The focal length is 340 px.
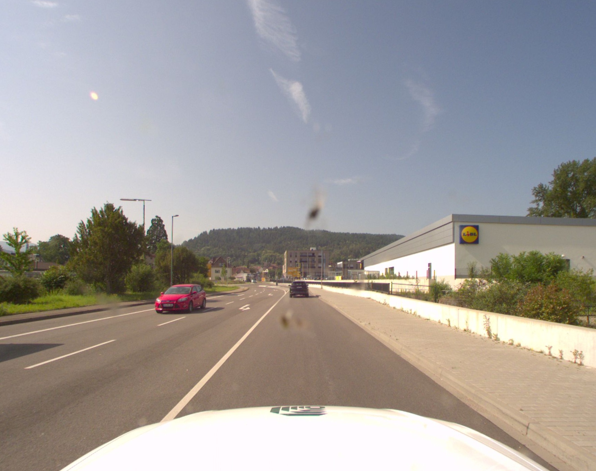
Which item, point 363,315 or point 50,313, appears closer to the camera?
point 363,315

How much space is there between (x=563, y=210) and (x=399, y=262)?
45771 millimetres

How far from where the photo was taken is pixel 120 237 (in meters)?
26.8

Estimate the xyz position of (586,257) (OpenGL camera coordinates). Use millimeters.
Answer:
(29916, -2427, -35348)

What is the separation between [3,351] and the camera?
24.8 ft

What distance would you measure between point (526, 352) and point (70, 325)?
14.8 meters

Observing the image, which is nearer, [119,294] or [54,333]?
[54,333]

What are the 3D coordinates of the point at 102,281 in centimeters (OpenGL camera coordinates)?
(-1685, -394, -2839)

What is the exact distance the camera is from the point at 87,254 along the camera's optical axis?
25.9m

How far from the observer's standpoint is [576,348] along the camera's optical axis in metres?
5.61

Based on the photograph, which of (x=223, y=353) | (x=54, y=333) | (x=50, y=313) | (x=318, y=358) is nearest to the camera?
(x=318, y=358)

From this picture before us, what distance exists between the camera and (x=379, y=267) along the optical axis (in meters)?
77.1

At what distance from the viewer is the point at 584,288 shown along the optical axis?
19.0 meters

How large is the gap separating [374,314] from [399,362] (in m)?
8.93

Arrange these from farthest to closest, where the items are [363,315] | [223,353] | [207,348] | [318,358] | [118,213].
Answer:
[118,213]
[363,315]
[207,348]
[223,353]
[318,358]

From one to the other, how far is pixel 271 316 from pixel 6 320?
10.9 m

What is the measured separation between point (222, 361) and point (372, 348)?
3378 millimetres

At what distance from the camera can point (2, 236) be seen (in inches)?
1077

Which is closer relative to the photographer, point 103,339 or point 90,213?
point 103,339

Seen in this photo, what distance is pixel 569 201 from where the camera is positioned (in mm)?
74720

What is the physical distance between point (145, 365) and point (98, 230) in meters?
23.3

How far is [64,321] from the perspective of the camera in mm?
14022

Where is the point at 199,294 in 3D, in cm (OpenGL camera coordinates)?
(-552, -328, -1848)
